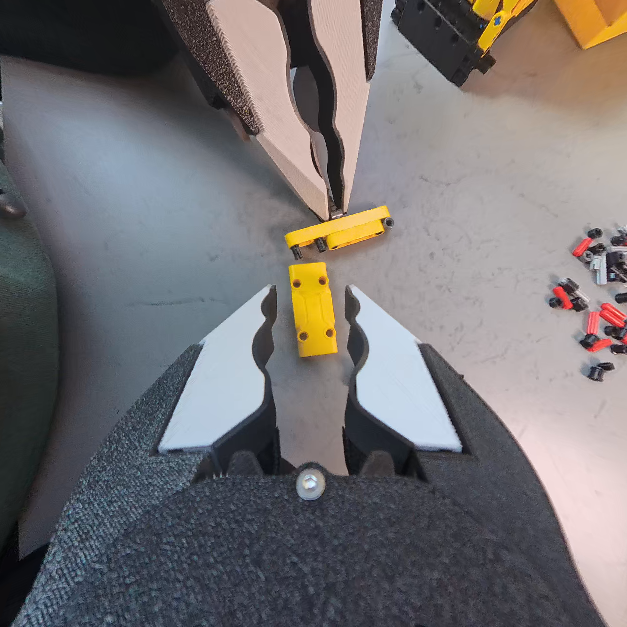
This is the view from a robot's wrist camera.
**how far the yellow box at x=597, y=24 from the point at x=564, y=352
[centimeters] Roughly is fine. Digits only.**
24

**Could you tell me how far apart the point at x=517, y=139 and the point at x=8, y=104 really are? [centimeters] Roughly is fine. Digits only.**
34

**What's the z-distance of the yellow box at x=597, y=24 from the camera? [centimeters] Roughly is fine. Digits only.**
19

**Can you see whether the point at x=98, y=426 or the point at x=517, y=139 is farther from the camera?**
point at x=517, y=139

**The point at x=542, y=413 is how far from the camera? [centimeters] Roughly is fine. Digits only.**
17

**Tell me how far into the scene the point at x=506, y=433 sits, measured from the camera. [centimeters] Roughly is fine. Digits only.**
6

